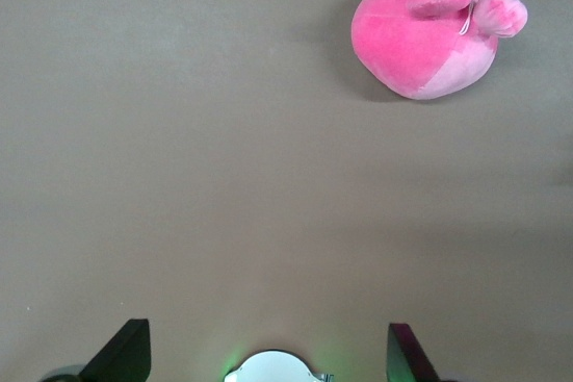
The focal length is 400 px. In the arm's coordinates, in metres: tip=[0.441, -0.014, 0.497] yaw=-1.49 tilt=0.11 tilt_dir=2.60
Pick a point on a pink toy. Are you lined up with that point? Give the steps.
Pink toy: at (426, 30)
Spot straight below the gripper: (307, 180)
Offset right in the image ≈ 0.140 m
Offset up in the image ≈ 0.187 m
Image right, in the arm's axes = (cos(yaw), sin(yaw)) = (cos(-1.49), sin(-1.49)) = (0.081, -0.997)
Image up, in the arm's axes = (-sin(yaw), cos(yaw)) = (0.997, 0.081)
Move = offset right * image right + offset up * image up = 0.140 * (0.081, -0.997) + 0.187 * (0.997, 0.081) = (0.198, -0.124) m
New position = tip + move = (0.441, -0.014) + (0.198, -0.124) = (0.639, -0.138) m
Distance to move = sqrt(0.198^2 + (-0.124)^2) = 0.234 m
Lined up (within 0.02 m)? 0.234 >= 0.02, so no
